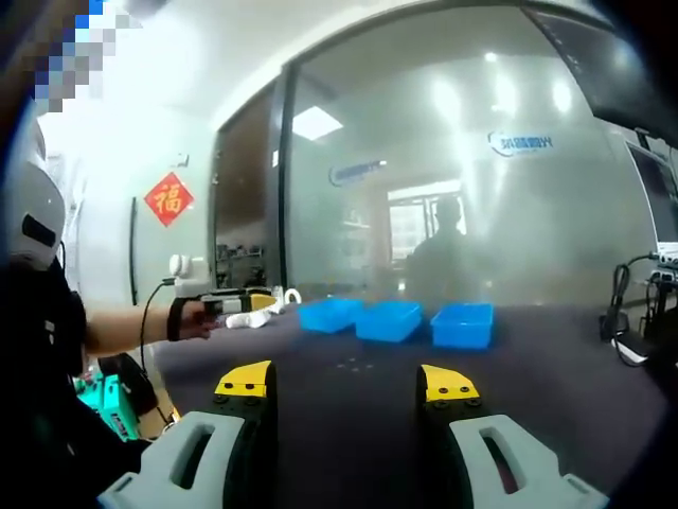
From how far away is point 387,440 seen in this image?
0.160 meters

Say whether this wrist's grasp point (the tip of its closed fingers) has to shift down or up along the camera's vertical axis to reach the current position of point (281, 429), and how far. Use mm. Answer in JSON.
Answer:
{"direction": "down", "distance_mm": 120}

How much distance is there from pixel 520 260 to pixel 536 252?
2.40 inches

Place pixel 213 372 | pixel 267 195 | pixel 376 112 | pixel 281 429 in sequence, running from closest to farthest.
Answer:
pixel 281 429
pixel 213 372
pixel 376 112
pixel 267 195

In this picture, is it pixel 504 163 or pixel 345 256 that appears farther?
pixel 345 256

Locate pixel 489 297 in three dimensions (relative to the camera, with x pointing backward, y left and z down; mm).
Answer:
(-596, -431, 112)

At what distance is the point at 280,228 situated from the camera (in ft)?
3.350

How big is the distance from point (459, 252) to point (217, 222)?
5.636 ft

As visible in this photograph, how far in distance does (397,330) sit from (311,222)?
66.7cm

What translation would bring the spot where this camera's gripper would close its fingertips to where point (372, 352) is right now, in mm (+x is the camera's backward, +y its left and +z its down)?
(-263, -29, 113)

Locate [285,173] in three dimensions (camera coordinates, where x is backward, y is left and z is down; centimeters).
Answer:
(-103.3, 32.7, -44.0)

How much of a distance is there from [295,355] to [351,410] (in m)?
0.200

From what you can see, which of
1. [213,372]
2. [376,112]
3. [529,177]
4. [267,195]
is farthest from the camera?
[267,195]

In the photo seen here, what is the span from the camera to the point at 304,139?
970 millimetres

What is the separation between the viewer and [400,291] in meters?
0.758

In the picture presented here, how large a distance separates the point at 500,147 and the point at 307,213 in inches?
32.11

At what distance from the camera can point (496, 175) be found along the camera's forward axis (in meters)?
0.559

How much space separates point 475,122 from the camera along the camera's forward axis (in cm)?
57.2

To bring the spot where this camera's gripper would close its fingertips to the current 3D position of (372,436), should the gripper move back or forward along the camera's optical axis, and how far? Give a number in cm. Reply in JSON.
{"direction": "forward", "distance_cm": 4.1}

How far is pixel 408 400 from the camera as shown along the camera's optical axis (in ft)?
0.745

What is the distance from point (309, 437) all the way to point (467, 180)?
741 mm

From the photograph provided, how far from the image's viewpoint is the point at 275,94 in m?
1.049

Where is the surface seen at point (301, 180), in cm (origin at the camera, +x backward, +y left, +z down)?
(-98.5, 23.0, -37.5)

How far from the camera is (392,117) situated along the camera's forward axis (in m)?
0.730

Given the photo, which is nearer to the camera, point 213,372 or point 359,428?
point 359,428

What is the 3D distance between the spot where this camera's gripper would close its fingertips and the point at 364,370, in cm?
22.4

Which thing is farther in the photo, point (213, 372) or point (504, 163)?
point (504, 163)
